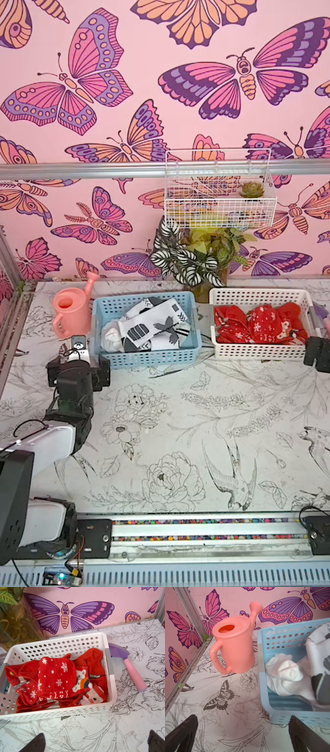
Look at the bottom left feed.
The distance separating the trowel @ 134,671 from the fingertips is 0.24 m.
